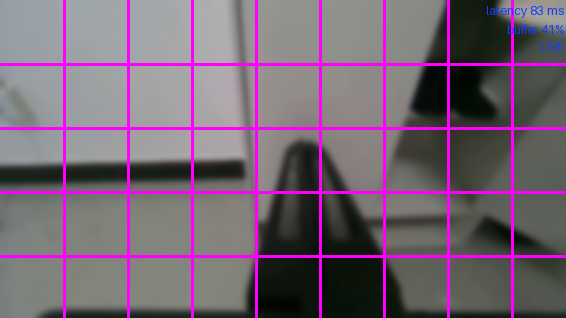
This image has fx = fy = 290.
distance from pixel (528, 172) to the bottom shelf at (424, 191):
8 inches
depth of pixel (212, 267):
29 inches
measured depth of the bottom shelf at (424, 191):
28 inches
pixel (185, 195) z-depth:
35 inches
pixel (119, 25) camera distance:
25 inches
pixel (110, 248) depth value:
30 inches
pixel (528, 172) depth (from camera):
22 inches
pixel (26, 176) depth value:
35 inches
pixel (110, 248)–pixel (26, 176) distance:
16 inches
